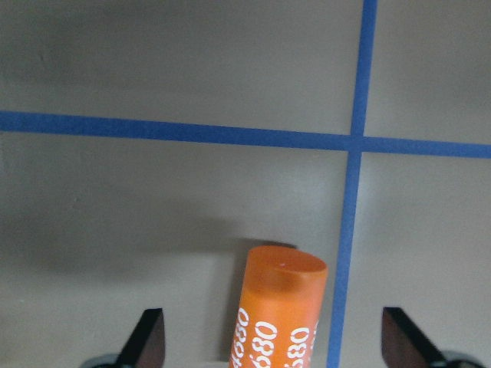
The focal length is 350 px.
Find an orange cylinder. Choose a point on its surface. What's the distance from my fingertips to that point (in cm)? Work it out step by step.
Where the fingertips would meet: pixel (274, 312), depth ≈ 16.0 cm
Orange cylinder: pixel (285, 279), depth ≈ 18.7 cm
Forward = object depth - fingertip depth = 18.7 - 16.0 = 2.7 cm
Right of the fingertips ≈ 0.8 cm
Down from the fingertips ≈ -0.8 cm
Distance = √(forward² + right² + down²) = √(2.7² + 0.8² + (-0.8)²) = 2.9 cm
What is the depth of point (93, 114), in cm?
18.7
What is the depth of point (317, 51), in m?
0.214
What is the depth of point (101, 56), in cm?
18.4
